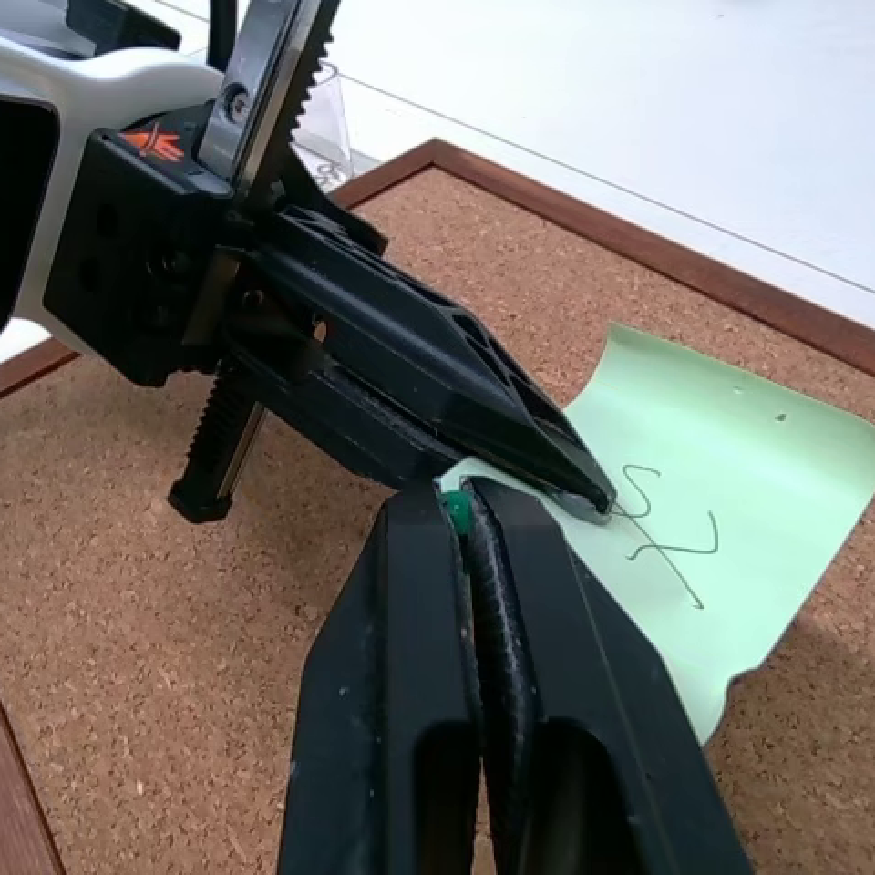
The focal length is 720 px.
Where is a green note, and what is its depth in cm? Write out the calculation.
Location: (735, 491)
Endpoints: (587, 384), (807, 600)
Size in the image = √((807 − 587)² + (600 − 384)²) = 308 px
Physical size ≈ 5.3 cm
Depth = focal length × physical size / size in the image = 720 × 5.3 / 308 = 12.4 cm
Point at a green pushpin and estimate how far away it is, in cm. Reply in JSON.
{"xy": [449, 502], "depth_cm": 9.4}
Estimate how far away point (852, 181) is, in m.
0.312
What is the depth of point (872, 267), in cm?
27.4
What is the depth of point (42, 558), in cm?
21.8
